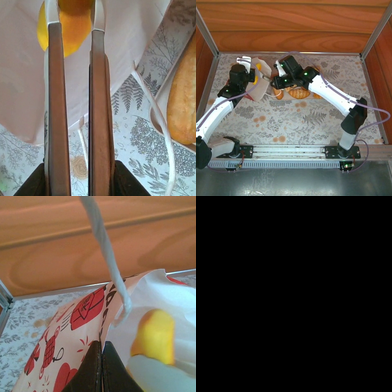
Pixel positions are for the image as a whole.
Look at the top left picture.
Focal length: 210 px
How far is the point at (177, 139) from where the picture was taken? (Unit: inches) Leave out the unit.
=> 11
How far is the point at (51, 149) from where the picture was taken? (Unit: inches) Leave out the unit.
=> 3
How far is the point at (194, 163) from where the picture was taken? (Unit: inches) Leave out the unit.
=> 12
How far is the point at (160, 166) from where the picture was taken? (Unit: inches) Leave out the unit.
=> 12
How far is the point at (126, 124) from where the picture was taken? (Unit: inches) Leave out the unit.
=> 13
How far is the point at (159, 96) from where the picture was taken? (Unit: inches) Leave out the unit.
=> 13
